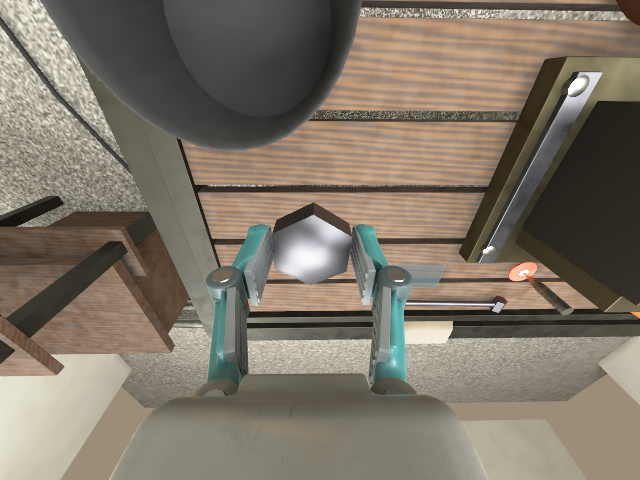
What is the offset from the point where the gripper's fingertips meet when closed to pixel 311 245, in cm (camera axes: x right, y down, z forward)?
(0.0, -0.4, -1.3)

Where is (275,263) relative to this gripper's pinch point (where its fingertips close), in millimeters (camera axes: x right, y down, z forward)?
(-22, 7, 0)

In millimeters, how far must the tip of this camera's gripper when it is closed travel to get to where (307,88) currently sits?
394

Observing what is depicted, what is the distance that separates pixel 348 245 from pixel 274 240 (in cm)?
4.2

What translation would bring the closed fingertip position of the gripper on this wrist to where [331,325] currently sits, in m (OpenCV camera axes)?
(0.049, 0.316, 0.714)

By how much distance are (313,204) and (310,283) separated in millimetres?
50

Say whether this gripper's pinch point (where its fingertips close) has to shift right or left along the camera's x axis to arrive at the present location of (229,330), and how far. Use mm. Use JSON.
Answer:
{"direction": "left", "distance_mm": 26}

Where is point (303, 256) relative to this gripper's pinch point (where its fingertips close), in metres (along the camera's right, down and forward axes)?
(-0.004, 0.002, -0.009)

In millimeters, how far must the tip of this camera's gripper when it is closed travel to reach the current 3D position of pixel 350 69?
411

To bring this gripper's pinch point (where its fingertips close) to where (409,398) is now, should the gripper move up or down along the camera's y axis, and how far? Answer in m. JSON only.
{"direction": "down", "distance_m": 0.028}

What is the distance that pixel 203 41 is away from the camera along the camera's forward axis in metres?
0.370

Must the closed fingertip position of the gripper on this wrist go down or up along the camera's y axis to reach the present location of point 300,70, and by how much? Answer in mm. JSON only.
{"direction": "up", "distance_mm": 305}

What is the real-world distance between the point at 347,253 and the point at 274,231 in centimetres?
4.4

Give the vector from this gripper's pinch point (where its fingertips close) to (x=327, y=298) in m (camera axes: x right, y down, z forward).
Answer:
(0.030, 0.184, 0.600)

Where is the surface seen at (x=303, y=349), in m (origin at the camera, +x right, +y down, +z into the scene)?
(-0.180, 1.191, 2.442)

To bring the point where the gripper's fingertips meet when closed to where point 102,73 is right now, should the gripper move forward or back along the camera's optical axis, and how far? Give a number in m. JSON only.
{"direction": "forward", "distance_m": 0.106}

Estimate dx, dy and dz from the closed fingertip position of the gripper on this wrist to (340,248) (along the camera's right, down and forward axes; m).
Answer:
(0.016, -0.003, -0.011)

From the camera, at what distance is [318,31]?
366 millimetres

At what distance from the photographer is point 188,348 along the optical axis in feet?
7.856

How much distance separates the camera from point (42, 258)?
0.993m
